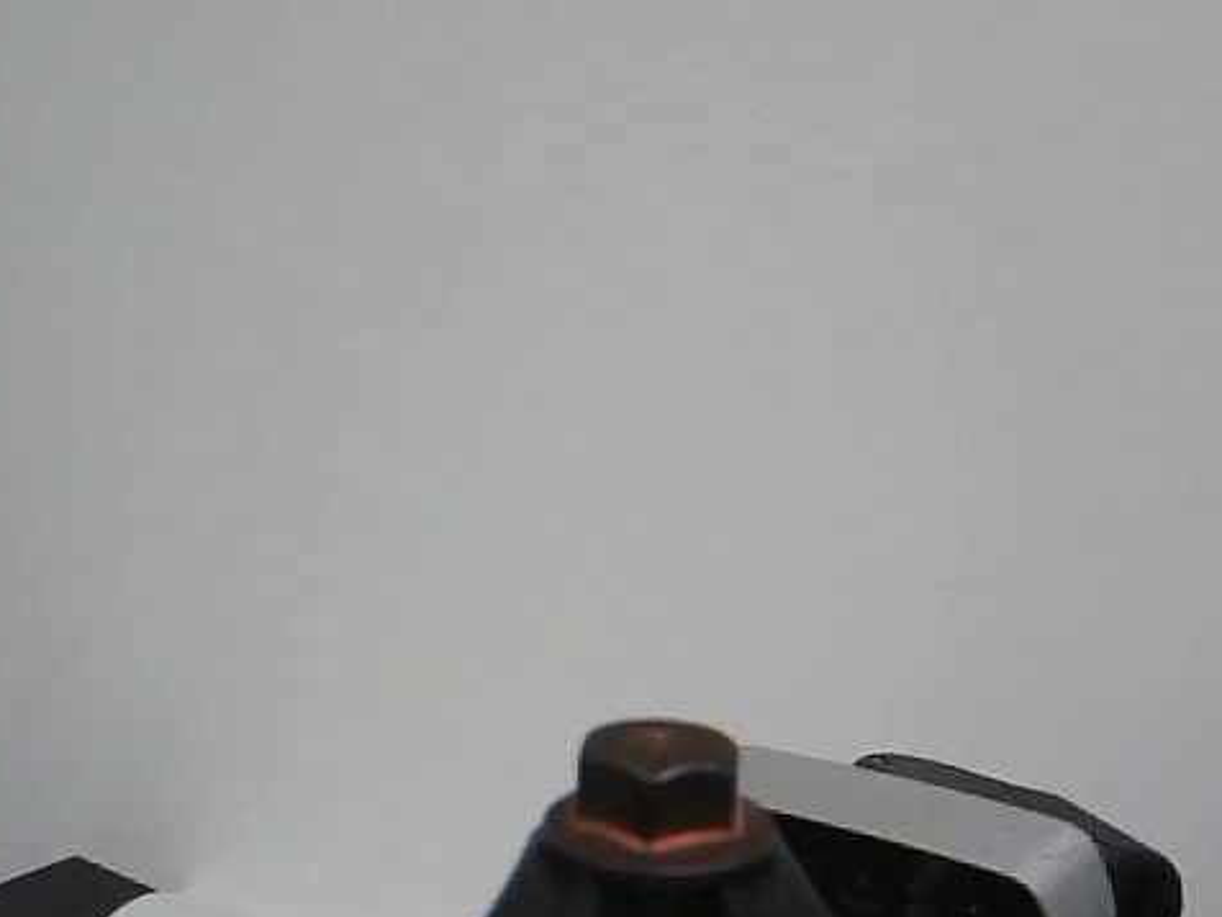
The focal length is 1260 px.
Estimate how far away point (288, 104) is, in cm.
71.2
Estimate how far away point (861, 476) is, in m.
0.642
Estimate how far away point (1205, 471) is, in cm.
58.9
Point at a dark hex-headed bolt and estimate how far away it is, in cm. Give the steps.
Position in the image: (658, 777)
Endpoints: (577, 779), (736, 787)
Apparent size = sqrt((736 - 577)^2 + (787 - 779)^2) = 159 px
Actual size ≈ 1.3 cm
Distance from the camera = focal length * actual size / apparent size = 1260 * 1.3 / 159 = 10.3 cm
